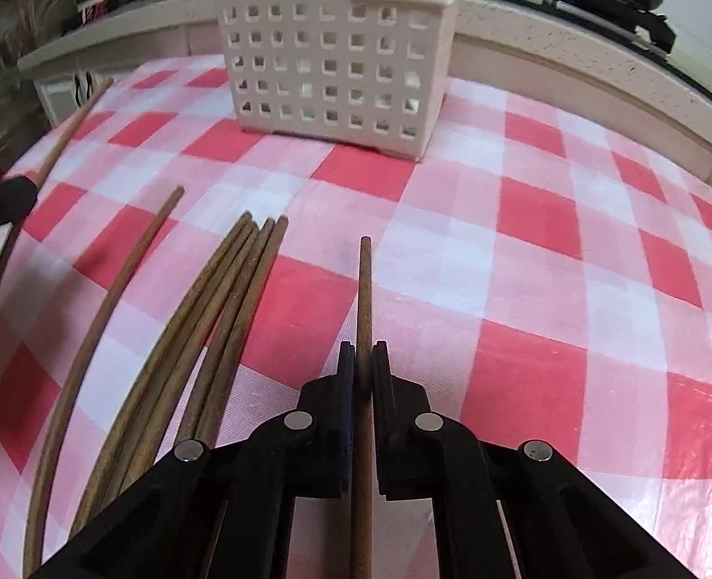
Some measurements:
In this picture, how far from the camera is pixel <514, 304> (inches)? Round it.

6 in

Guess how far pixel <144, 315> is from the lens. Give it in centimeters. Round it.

15 cm

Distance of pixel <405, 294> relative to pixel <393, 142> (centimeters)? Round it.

11 cm

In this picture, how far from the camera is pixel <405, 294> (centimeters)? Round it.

15 cm

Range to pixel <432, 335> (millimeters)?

143 mm

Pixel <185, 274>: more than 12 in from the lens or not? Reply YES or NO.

NO

